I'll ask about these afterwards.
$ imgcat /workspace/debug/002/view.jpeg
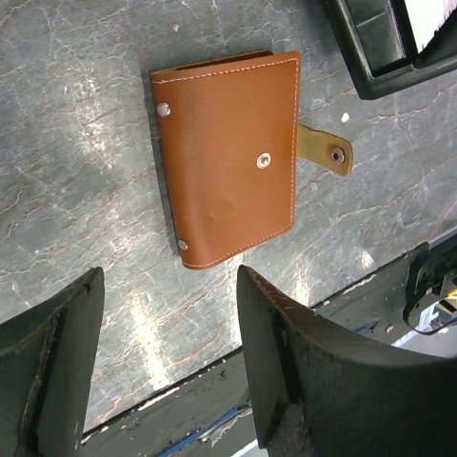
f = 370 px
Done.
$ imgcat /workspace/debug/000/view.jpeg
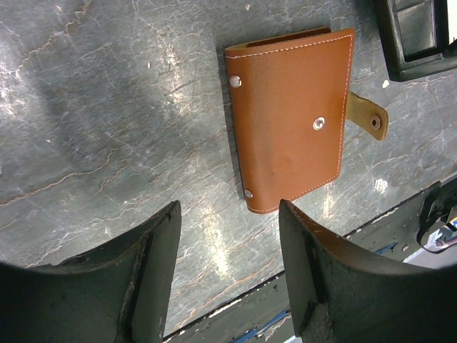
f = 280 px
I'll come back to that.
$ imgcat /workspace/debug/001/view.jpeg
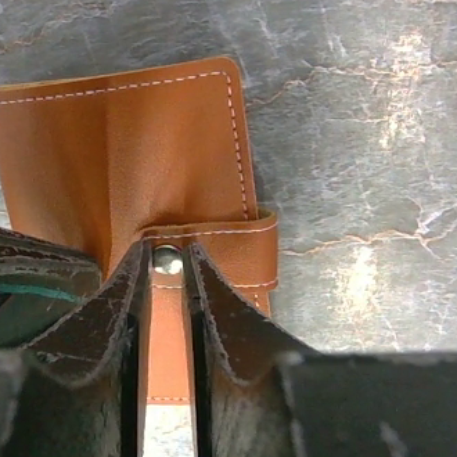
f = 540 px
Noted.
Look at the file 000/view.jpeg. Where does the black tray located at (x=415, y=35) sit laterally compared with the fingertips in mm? 107 to the right
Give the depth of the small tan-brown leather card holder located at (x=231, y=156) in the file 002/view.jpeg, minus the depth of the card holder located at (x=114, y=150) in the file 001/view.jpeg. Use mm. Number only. 42
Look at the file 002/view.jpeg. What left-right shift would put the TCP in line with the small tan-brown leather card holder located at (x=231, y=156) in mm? 32 to the right
